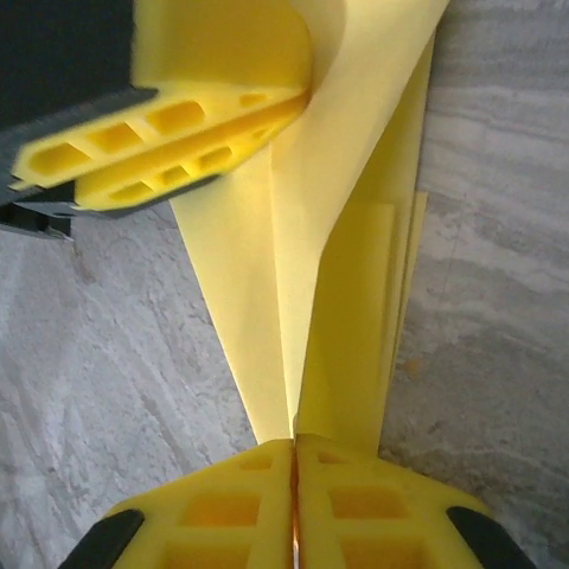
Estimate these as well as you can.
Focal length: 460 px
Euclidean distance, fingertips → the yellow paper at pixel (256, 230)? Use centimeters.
5.8

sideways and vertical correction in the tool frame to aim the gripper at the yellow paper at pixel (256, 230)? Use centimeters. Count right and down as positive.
-1.0, -3.3

